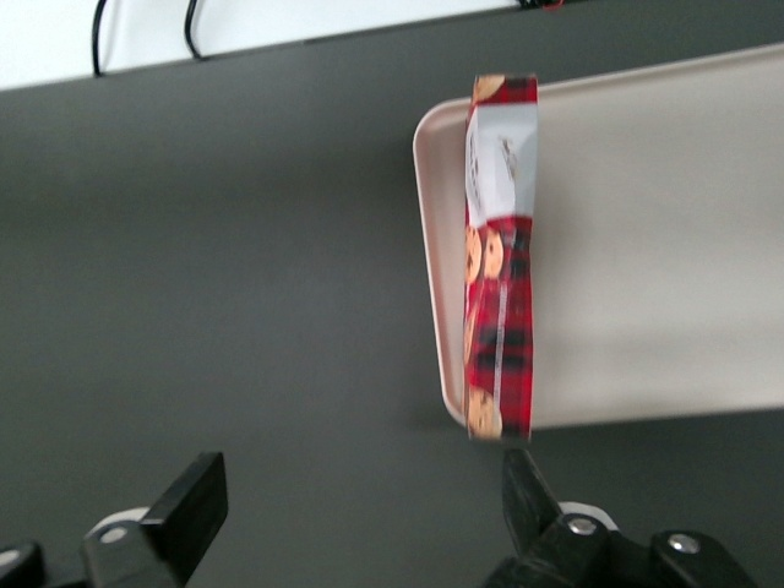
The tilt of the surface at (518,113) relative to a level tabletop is 24 deg.
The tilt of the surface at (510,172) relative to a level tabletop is 9 deg.
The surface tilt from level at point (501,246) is 28 deg.
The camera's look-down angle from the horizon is 82 deg.
